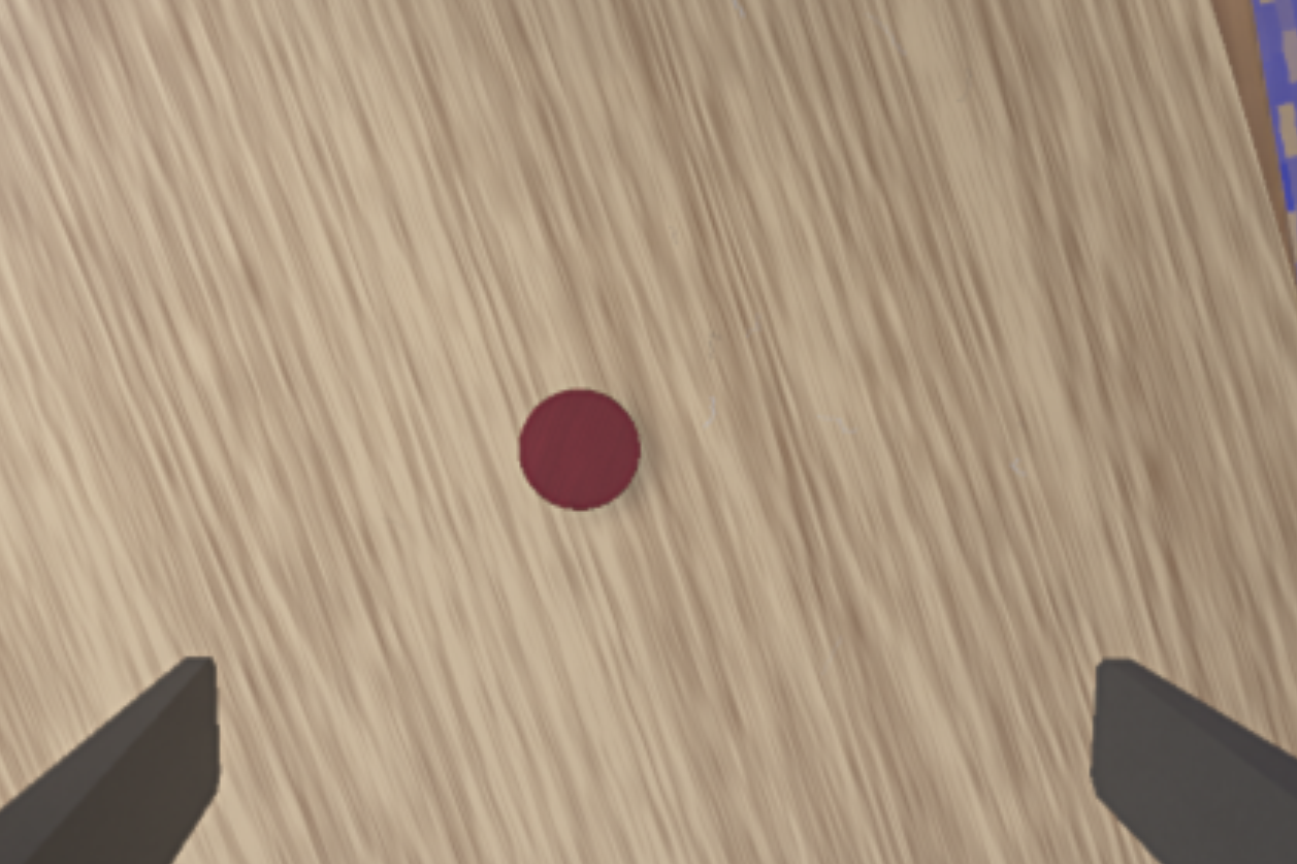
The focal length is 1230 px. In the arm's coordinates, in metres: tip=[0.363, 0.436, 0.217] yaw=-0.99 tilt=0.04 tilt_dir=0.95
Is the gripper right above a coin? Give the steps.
Coin: pixel (580, 450)
Spot straight below the gripper: (622, 528)
Gap right in the image ≈ -0.009 m
Gap up in the image ≈ 0.017 m
Image right, in the arm's axes = (cos(yaw), sin(yaw)) = (cos(-0.99), sin(-0.99)) = (0.549, -0.836)
Image up, in the arm's axes = (-sin(yaw), cos(yaw)) = (0.836, 0.549)
Move = gap right * image right + gap up * image up = -0.009 * (0.549, -0.836) + 0.017 * (0.836, 0.549) = (0.009, 0.017) m
Goal = tip + move = (0.363, 0.436) + (0.009, 0.017) = (0.372, 0.453) m
Distance to move = sqrt(0.009^2 + 0.017^2) = 0.019 m
Lined up (within 0.02 m)? 0.019 < 0.02, so yes
